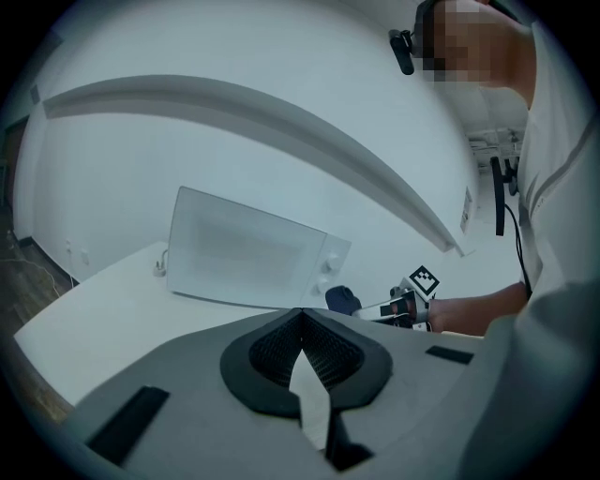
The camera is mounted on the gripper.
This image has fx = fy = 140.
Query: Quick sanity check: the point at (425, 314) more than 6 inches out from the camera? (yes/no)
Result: Yes
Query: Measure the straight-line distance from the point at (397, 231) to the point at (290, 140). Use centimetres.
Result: Best guess: 103.8 centimetres.
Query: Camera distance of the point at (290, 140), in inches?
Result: 25.9 inches from the camera.
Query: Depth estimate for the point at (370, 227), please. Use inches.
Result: 36.7 inches, roughly.
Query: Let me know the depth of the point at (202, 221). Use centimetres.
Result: About 25.6 centimetres.
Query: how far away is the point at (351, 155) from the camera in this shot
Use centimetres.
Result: It's roughly 74.5 centimetres from the lens.
